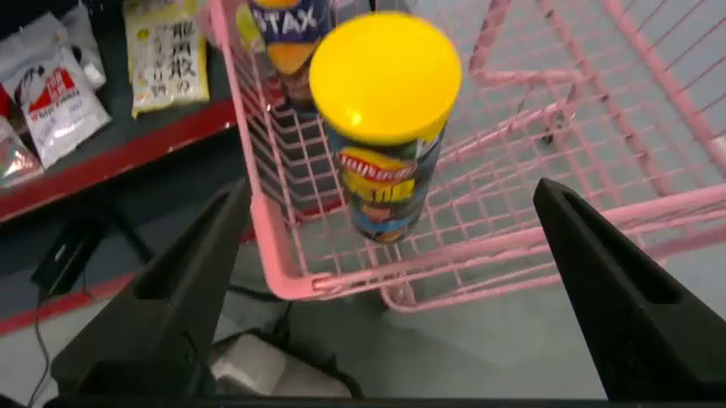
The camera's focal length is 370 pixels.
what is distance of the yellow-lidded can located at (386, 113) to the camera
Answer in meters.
0.162 m

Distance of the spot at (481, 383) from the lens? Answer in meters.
0.863 m

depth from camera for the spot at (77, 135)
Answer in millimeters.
608 mm

